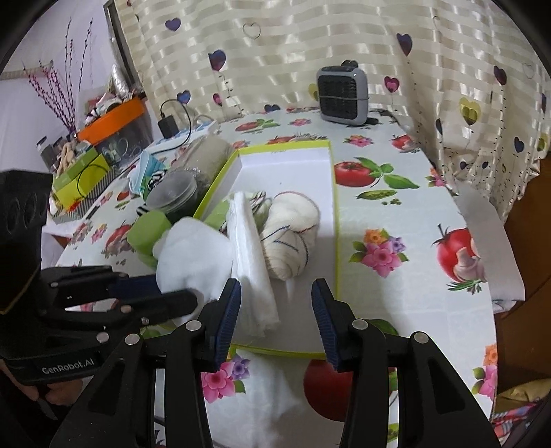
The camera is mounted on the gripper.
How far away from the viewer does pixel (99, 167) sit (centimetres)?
Roughly 43.6 centimetres.
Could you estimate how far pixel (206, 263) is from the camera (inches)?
5.3 inches, roughly.
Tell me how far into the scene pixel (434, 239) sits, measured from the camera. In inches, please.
Roughly 6.1 inches from the viewpoint.
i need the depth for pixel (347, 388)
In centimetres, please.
Roughly 10.0 centimetres from the viewpoint.
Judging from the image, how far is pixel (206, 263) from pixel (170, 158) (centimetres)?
The distance is about 38.6 centimetres.
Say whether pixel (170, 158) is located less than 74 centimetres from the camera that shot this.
Yes.
